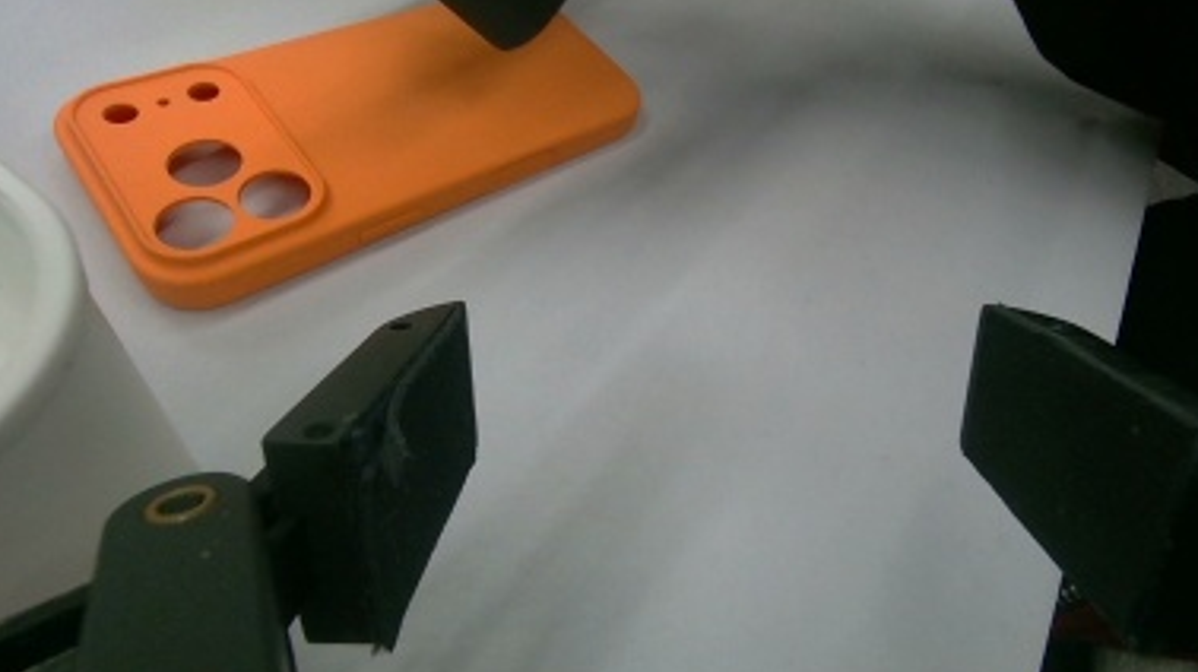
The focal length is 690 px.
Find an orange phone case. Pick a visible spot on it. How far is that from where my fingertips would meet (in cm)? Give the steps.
Where the fingertips would meet: at (710, 348), depth ≈ 11.2 cm
Orange phone case: at (359, 147), depth ≈ 19.1 cm
Ahead = object depth - fingertip depth = 19.1 - 11.2 = 7.9 cm
Right of the fingertips ≈ -9.0 cm
Down from the fingertips ≈ -5.5 cm
Total distance = √(ahead² + right² + down²) = √(7.9² + (-9.0)² + (-5.5)²) = 13.2 cm
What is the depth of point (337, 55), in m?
0.21
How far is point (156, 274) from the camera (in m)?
0.16
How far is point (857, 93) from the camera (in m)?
0.28
